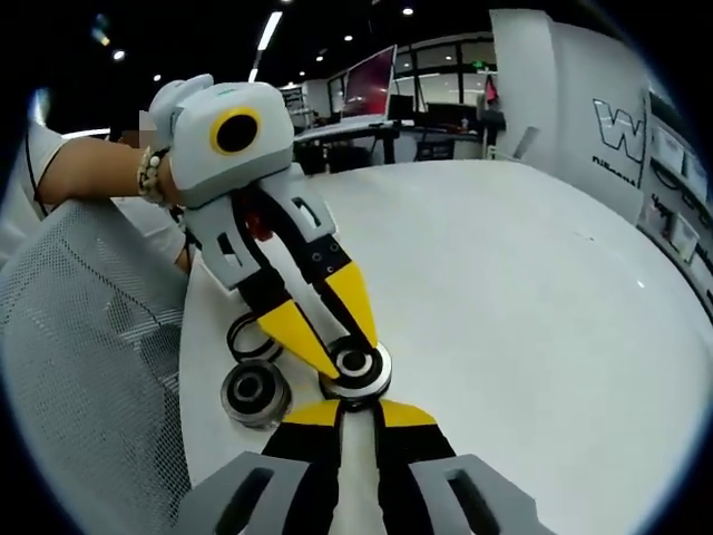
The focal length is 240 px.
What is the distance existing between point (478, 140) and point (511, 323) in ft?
7.087

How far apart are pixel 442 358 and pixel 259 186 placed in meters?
0.163

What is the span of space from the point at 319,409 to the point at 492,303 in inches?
6.36

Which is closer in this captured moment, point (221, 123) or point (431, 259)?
point (221, 123)

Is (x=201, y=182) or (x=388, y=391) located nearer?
(x=201, y=182)

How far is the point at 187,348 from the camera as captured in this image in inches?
6.11

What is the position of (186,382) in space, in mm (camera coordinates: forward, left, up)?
(131, 130, -74)

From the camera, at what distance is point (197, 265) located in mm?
249

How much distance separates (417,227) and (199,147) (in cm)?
24.9

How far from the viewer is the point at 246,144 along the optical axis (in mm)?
96

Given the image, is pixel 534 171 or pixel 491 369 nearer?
pixel 491 369

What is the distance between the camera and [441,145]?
1.566m

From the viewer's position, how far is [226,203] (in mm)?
120

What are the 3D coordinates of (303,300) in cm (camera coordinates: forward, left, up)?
(19.3, 4.7, -1.3)

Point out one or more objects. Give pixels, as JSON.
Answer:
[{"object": "wall sign", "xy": [623, 133]}]

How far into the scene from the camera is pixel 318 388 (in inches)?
5.26

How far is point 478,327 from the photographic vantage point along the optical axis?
0.161 metres

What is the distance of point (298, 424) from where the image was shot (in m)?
0.076
